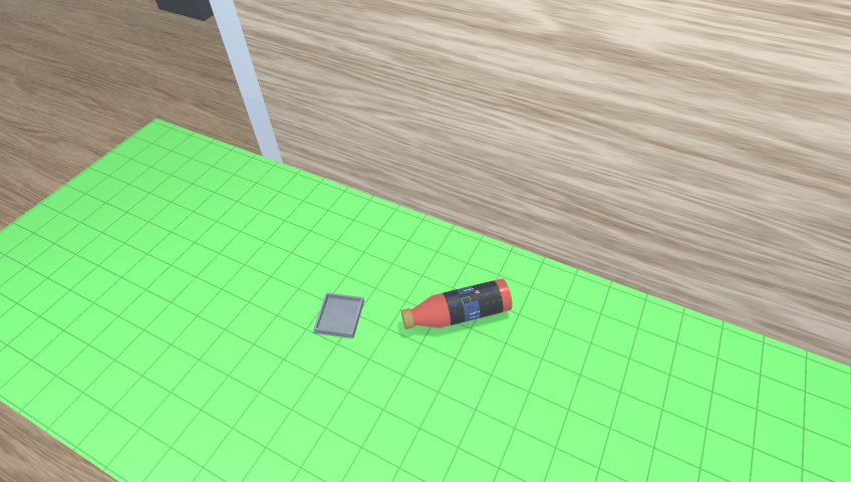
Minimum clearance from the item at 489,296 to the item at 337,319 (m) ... 0.07m
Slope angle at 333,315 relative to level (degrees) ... 0 deg
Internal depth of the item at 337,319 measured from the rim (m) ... 0.01m
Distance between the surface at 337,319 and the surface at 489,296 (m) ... 0.24m
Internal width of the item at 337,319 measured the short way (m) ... 0.06m
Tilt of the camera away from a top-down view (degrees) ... 40 deg
